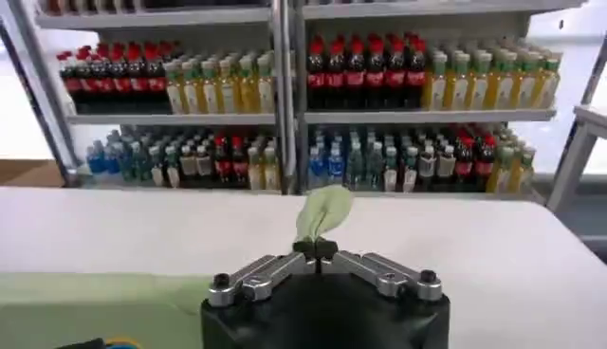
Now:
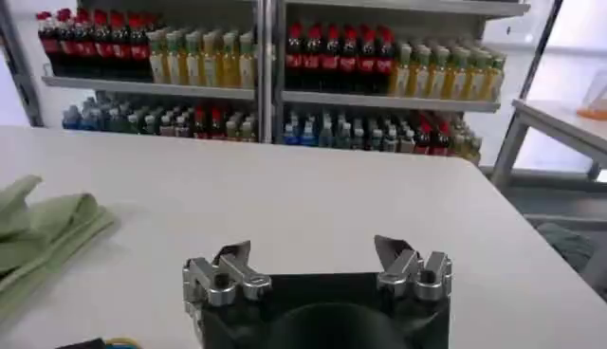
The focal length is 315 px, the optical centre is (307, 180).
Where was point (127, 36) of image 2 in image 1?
[144, 69]
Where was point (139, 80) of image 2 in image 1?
[158, 111]
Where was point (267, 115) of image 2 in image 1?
[291, 139]
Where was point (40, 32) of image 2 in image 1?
[62, 72]
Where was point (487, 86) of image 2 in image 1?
[538, 91]
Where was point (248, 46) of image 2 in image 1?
[265, 69]
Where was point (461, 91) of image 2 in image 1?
[507, 99]
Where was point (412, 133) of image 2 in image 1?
[451, 148]
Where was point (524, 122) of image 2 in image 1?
[591, 133]
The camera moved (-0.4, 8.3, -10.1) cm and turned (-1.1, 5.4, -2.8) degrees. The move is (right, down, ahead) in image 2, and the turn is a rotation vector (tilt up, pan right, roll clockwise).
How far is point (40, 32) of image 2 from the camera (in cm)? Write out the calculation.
In image 1: (62, 72)
Lens distortion: small
Corrected for the turn = (62, 72) rotated by (1.1, -5.4, 2.8) degrees = (15, 42)
Shift in x = 15 - 40 = -25 px
Pixels from centre = 15 - 307 = -292 px
Depth = (focal length * move right - pixels from centre * move ahead) / shift = (315 * (-0.4) - (-292) * (-10.1)) / (-25) = (-126 - 2949.2) / (-25) = -3075.2 / (-25) = 123.0 cm
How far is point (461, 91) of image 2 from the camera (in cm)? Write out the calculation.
In image 1: (507, 99)
Lens distortion: small
Corrected for the turn = (507, 99) rotated by (1.1, -5.4, 2.8) degrees = (472, 106)
Shift in y = 106 - 91 = 15 px
Pixels from centre = 106 - 180 = -74 px
Depth = (focal length * move down - pixels from centre * move ahead) / shift = (315 * 8.3 - (-74) * (-10.1)) / 15 = (2614.5 - 747.4) / 15 = 1867.1 / 15 = 124.5 cm
